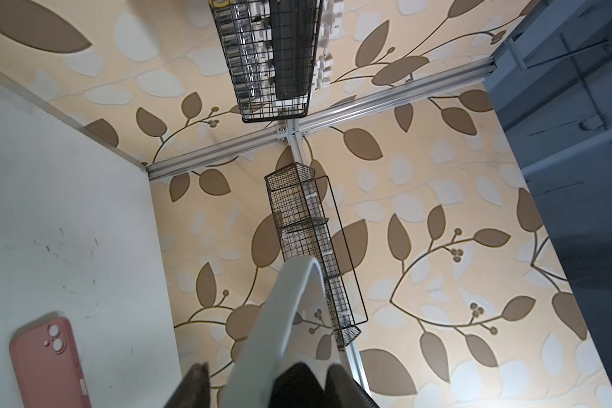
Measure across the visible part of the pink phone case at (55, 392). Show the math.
Real span: about 7.8 cm
Endpoints: (23, 401), (85, 385)
Span in the image = sqrt((85 - 23)^2 + (401 - 385)^2) = 64 px
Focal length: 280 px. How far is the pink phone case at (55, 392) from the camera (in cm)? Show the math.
Depth = focal length * real span / span in the image = 280 * 7.8 / 64 = 34.1 cm
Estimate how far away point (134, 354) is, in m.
0.513
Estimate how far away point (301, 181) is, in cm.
73.1
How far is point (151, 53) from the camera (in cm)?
44.9
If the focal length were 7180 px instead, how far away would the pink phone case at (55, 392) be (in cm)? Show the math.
Depth = focal length * real span / span in the image = 7180 * 7.8 / 64 = 875.1 cm
